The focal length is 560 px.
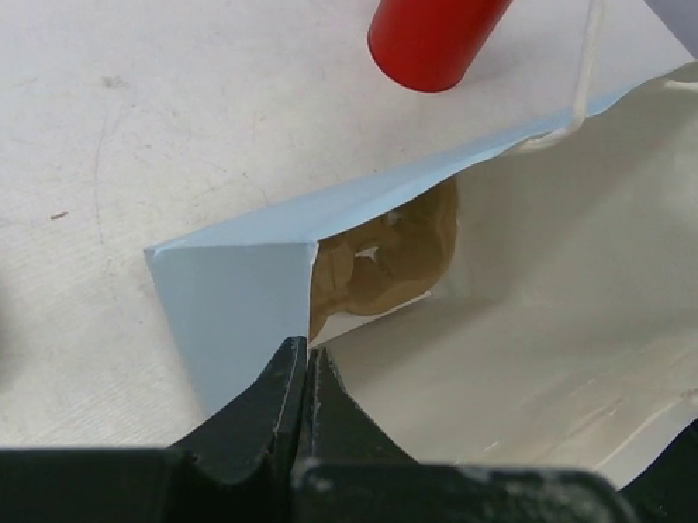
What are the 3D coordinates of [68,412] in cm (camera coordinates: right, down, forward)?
(-18.8, 10.1, 35.6)

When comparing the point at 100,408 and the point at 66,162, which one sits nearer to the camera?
the point at 100,408

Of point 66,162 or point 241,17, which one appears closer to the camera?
point 66,162

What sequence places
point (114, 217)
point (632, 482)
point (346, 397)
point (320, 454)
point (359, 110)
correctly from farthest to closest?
point (359, 110) > point (632, 482) > point (114, 217) > point (346, 397) > point (320, 454)

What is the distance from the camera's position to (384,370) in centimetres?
39.7

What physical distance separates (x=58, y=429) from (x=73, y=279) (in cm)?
10.6

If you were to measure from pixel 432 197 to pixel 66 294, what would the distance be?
10.53 inches

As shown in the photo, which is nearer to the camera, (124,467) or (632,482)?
(124,467)

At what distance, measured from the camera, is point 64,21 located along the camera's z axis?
1.543 feet

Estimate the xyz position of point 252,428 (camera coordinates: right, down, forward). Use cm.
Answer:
(-1.5, 2.6, 8.6)

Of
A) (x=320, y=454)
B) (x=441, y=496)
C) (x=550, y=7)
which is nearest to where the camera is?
(x=441, y=496)

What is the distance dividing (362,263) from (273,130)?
0.522 feet

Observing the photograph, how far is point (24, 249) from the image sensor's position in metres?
0.389

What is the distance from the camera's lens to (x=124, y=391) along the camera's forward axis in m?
0.370

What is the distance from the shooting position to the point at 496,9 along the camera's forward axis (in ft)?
1.539

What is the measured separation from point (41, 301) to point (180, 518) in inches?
15.61

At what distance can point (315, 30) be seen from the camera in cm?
54.3

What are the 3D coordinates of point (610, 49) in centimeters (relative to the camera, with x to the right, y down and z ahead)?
(29.6, -24.0, 64.9)

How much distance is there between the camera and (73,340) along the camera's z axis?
0.374 meters

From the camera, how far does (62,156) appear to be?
424 millimetres

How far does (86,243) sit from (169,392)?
12.8 cm

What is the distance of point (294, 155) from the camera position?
1.579 ft

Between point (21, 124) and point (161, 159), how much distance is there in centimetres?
10.9
